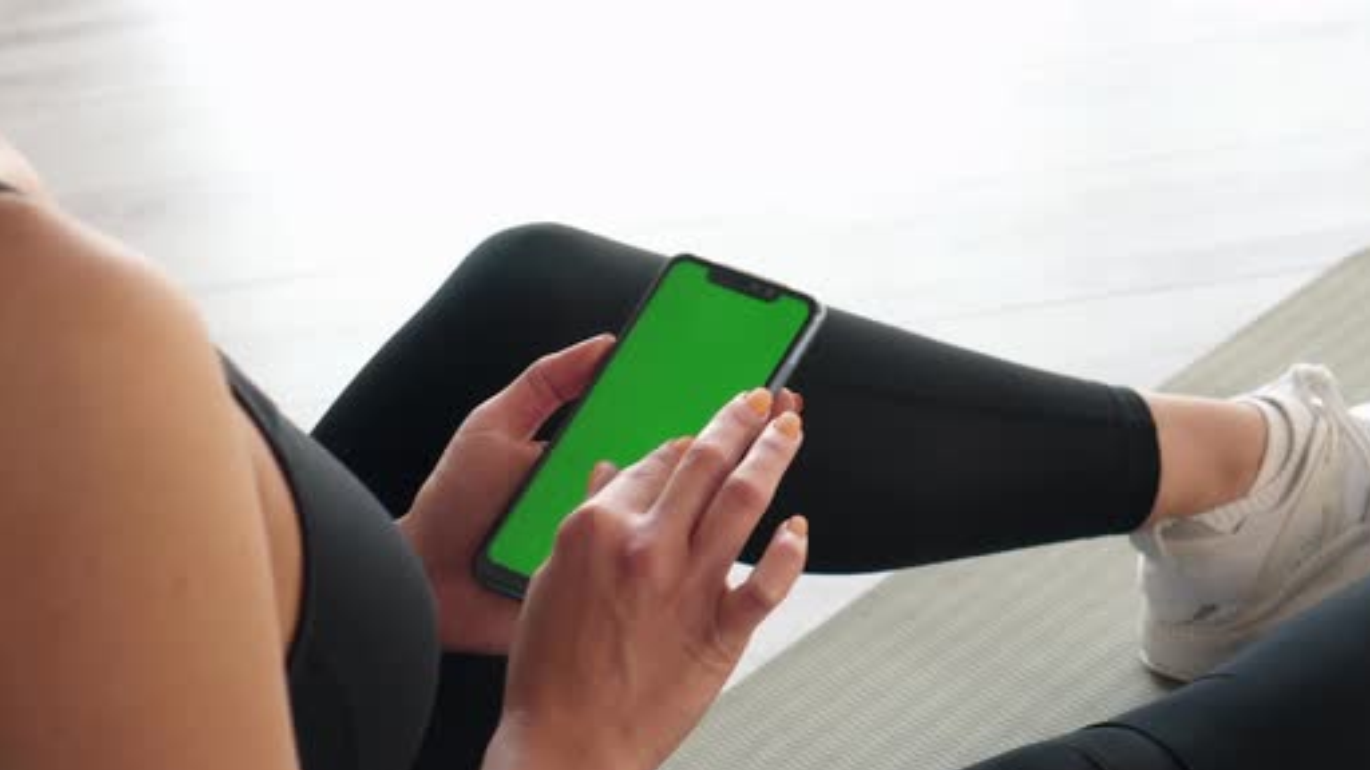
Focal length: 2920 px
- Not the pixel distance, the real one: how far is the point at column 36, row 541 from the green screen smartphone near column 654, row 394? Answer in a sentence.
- A string stretched from the point at column 36, row 541 to the green screen smartphone near column 654, row 394 would measure 32.6cm.
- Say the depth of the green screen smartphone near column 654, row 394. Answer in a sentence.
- The estimated depth of the green screen smartphone near column 654, row 394 from the camera is 100.4cm.
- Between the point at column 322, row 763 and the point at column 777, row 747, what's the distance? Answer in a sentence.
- The distance separating the point at column 322, row 763 and the point at column 777, row 747 is roughly 45.1cm.
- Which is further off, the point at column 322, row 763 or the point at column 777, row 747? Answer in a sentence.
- As for the point at column 322, row 763 and the point at column 777, row 747, the farther away is the point at column 777, row 747.
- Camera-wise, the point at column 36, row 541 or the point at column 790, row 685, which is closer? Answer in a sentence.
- Depth-wise, of the point at column 36, row 541 and the point at column 790, row 685, the nearer is the point at column 36, row 541.
